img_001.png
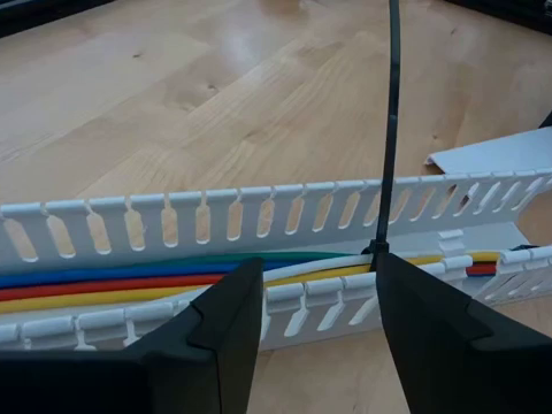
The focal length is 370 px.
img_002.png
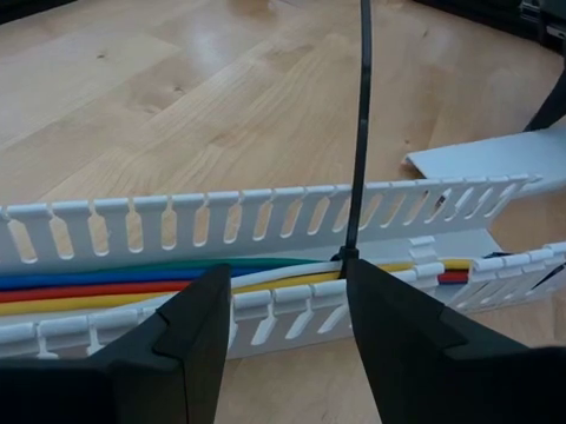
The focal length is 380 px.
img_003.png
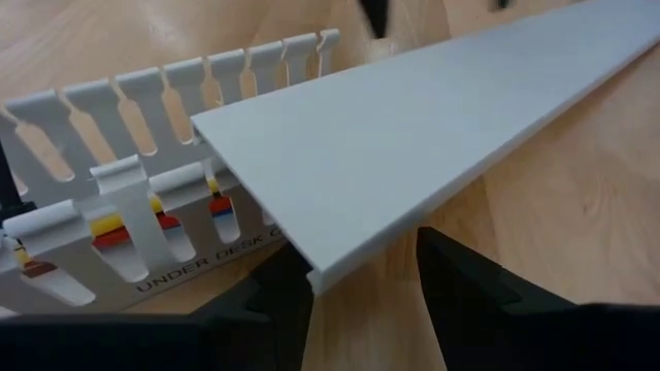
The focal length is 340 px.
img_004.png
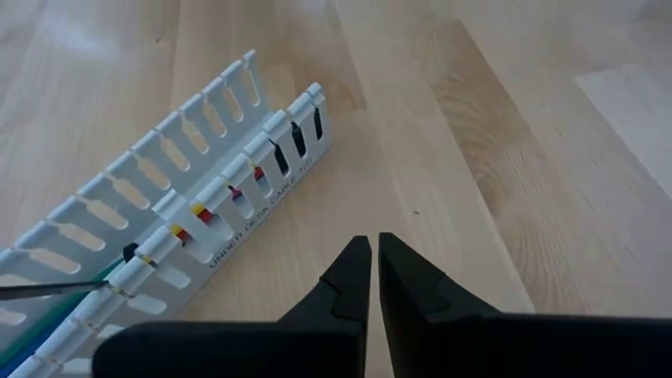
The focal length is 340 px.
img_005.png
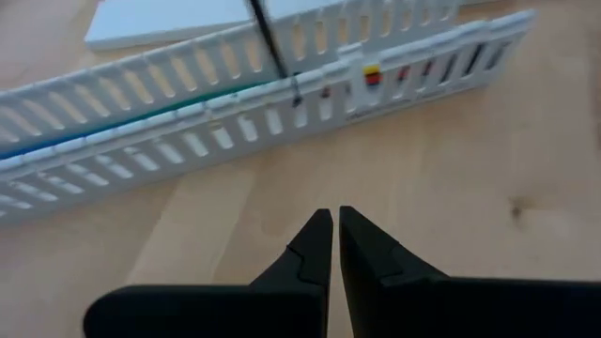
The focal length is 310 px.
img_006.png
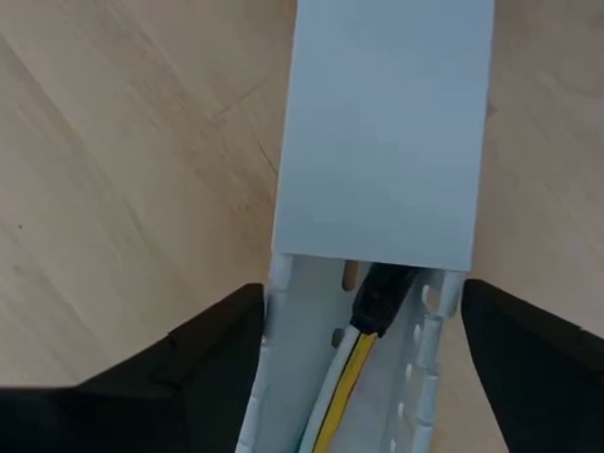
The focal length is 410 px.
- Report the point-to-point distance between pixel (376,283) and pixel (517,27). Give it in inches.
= 4.1
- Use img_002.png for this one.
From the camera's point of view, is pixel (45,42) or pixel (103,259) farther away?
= pixel (45,42)
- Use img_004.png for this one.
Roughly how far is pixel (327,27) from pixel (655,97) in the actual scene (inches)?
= 8.6
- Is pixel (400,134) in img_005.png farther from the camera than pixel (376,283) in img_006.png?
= yes
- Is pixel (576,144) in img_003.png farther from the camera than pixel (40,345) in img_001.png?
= yes
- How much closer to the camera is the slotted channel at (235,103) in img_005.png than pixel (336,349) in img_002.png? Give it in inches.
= 1.1
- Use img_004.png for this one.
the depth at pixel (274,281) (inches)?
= 6.5
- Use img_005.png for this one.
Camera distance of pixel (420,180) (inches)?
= 5.9
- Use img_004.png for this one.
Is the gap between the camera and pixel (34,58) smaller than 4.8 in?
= no
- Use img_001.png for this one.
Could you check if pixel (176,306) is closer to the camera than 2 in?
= no
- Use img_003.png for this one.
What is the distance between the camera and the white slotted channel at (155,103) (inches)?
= 4.7
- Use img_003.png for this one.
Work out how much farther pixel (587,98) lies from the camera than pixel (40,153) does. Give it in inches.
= 2.1
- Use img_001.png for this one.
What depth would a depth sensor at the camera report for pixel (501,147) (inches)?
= 11.0
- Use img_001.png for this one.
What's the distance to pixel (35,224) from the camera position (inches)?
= 5.8
